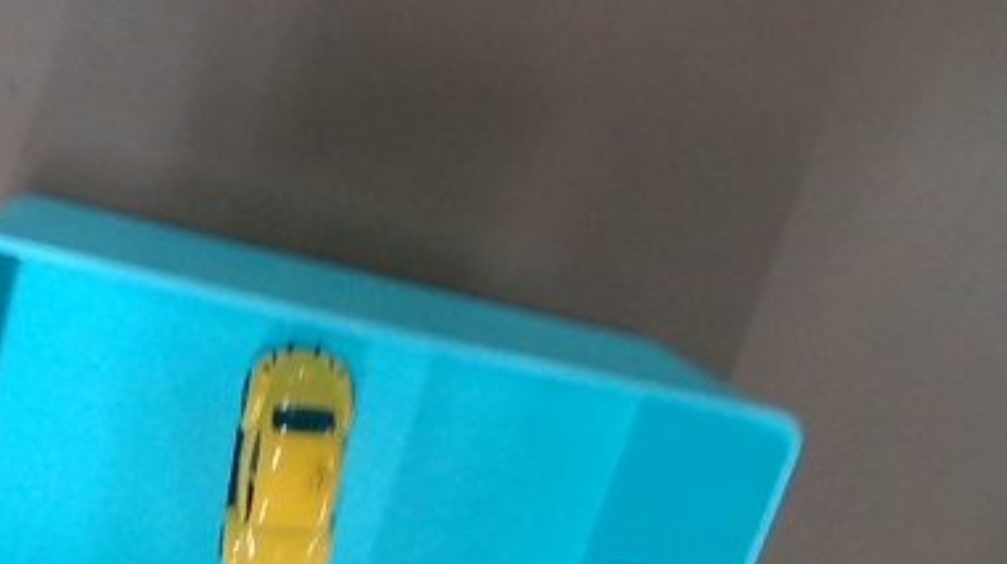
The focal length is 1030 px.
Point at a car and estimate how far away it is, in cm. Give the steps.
Pixel: (287, 464)
Opposite edges: (233, 457), (341, 473)
Size in pixels = √((341 − 233)² + (473 − 457)²) = 109 px
Physical size ≈ 4.4 cm
Distance from the camera = focal length × physical size / size in pixels = 1030 × 4.4 / 109 = 41.6 cm
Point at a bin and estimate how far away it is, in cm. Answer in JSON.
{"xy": [698, 485], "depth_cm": 41.8}
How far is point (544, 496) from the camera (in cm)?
47.0
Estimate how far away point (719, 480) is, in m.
0.41
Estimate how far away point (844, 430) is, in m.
0.50
